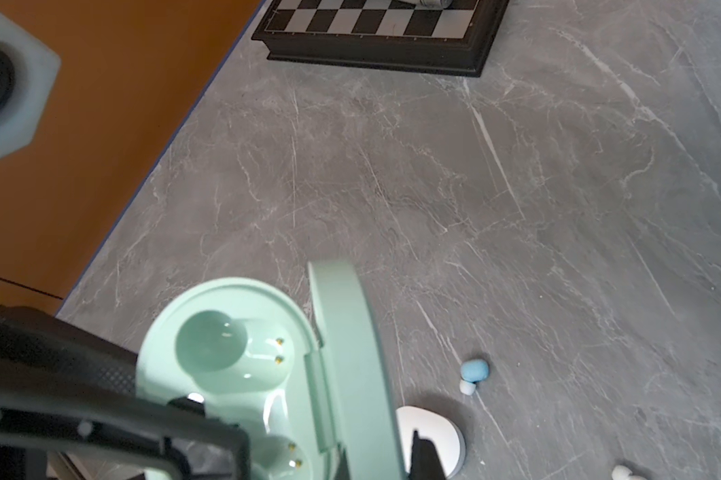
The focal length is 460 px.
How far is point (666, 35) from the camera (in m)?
0.420
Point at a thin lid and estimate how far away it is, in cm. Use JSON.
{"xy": [346, 329], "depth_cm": 8.7}
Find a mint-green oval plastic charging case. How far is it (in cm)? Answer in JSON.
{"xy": [219, 352], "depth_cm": 10.4}
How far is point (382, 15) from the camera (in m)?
0.523
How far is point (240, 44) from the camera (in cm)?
67.9
